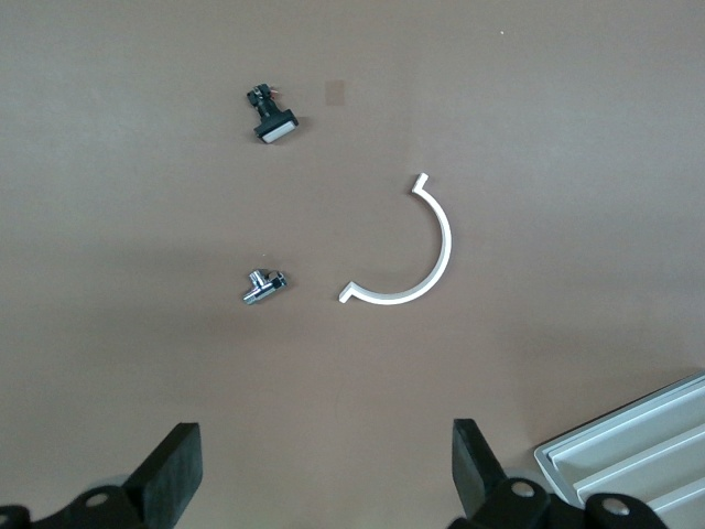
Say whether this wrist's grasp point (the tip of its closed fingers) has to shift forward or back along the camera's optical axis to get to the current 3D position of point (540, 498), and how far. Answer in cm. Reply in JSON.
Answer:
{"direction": "back", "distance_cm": 6.4}

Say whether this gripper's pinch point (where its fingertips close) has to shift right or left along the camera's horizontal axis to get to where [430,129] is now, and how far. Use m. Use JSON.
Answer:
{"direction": "right", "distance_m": 0.103}

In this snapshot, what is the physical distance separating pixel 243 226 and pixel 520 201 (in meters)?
0.361

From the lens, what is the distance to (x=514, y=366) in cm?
59.4

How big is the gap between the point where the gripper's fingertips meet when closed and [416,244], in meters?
0.419

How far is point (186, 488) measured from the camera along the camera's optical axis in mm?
138

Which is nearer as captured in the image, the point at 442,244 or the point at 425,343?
the point at 442,244

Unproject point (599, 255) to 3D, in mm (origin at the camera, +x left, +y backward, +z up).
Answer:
(-325, -565, 19)

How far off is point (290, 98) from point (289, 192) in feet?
0.376

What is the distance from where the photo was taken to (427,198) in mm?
534

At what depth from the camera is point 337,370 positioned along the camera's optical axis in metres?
0.595

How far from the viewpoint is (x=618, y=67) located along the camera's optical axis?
521mm

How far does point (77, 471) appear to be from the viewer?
0.622 metres

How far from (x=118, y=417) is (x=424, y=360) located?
1.458 feet

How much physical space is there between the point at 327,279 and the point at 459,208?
19.6 cm

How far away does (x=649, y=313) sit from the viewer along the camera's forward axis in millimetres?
580

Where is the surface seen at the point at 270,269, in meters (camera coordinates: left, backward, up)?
(0.114, -0.568, 0.000)

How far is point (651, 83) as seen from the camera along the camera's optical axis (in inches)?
20.65

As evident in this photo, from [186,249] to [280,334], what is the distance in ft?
0.551

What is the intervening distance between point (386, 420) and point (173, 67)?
1.780 ft

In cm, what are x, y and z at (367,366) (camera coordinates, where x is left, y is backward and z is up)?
(-1.6, -59.4, -13.5)

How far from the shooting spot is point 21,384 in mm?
597

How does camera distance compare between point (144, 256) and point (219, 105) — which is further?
point (144, 256)

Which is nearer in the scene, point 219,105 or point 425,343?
point 219,105

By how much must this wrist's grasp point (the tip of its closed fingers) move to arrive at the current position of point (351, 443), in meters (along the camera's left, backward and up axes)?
(-0.005, -0.452, -0.190)
